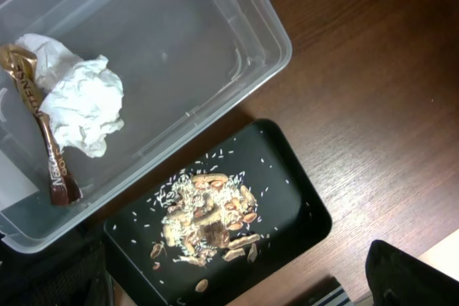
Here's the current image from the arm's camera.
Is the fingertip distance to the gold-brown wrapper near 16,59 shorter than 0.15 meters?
No.
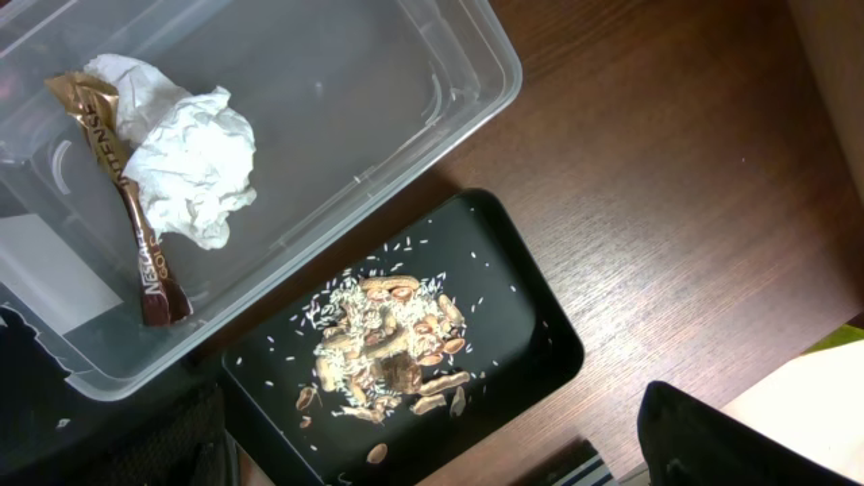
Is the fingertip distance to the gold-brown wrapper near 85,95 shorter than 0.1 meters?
No.
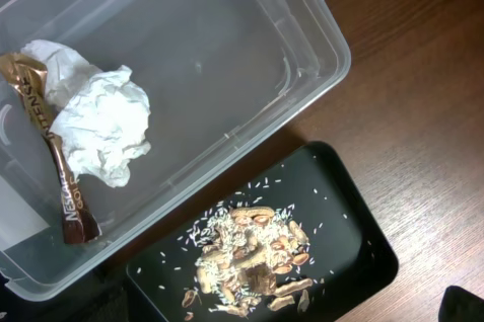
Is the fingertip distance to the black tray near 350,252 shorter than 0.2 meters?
No.
